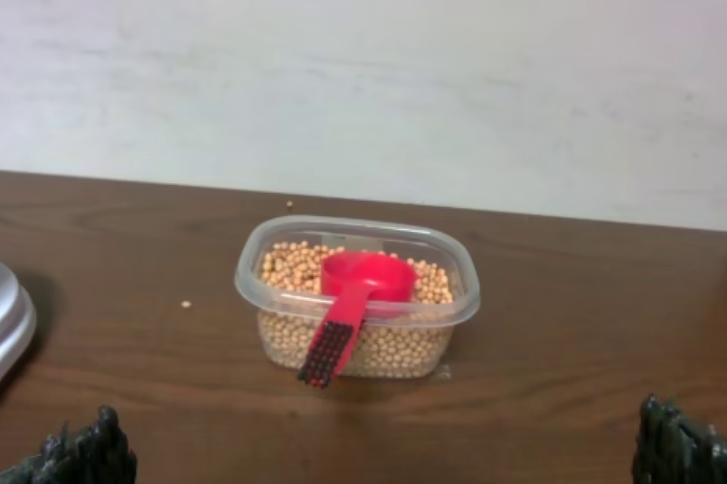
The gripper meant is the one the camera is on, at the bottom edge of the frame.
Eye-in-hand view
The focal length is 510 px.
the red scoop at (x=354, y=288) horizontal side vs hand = left
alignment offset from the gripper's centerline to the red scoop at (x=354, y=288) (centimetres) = left by 1 / down by 6
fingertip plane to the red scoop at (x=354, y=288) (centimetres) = 20
